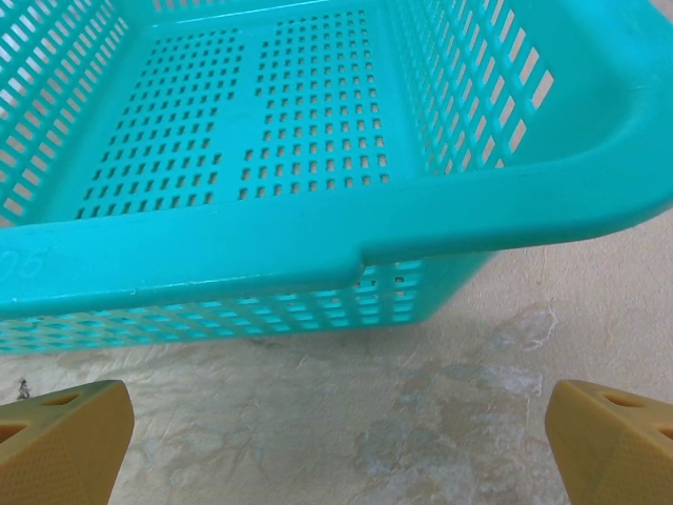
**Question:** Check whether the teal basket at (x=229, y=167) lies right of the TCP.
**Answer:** No

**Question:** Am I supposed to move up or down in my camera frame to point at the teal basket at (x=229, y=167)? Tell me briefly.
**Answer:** Up.

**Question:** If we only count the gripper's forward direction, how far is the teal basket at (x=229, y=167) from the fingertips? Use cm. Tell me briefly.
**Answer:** 15.1 centimeters more.

